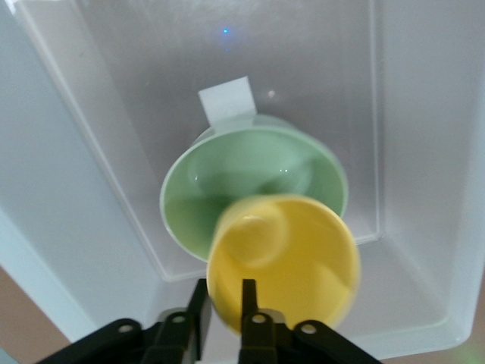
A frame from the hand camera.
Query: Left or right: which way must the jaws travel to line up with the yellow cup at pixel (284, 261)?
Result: right
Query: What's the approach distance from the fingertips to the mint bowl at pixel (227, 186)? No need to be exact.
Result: ~7 cm
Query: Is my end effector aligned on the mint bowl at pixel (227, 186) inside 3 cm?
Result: no
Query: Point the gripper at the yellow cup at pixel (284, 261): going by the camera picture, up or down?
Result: up
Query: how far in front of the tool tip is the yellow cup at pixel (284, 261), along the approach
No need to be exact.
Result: ~3 cm
